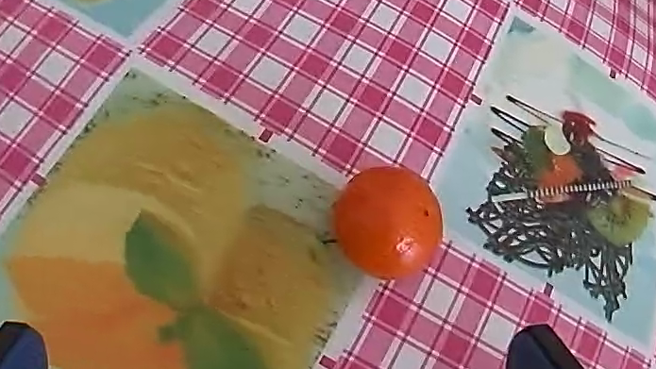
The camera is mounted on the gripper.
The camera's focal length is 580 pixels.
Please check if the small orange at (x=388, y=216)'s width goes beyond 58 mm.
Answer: no
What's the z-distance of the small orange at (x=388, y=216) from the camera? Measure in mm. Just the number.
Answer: 174
